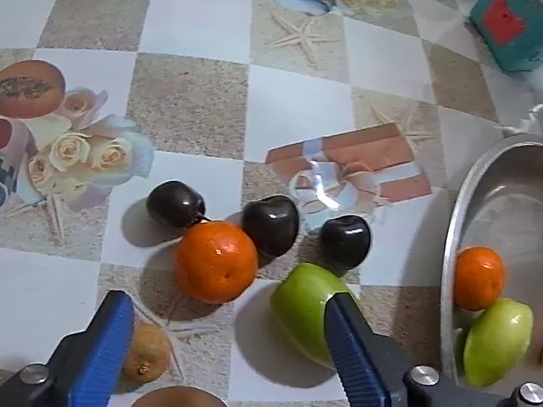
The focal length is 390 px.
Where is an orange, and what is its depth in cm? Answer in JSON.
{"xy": [216, 256], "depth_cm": 15.6}
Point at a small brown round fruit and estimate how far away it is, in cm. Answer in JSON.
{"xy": [149, 353], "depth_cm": 14.7}
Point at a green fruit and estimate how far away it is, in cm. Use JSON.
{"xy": [499, 336], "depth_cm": 16.0}
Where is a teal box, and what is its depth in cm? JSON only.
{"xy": [521, 32], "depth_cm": 22.8}
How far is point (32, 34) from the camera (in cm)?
21.0
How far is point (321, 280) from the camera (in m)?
0.159
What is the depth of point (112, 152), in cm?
19.5
